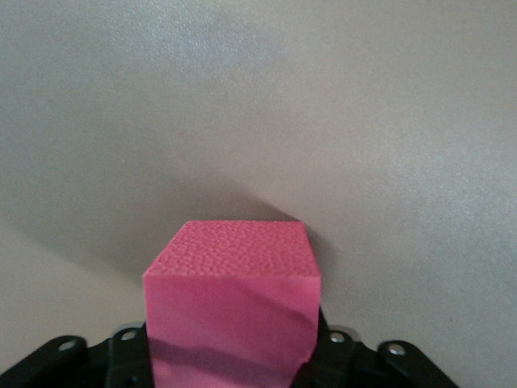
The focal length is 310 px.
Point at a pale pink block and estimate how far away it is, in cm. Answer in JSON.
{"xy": [232, 286], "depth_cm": 10.4}
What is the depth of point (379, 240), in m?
0.158
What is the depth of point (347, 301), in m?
0.167
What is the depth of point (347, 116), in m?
0.147
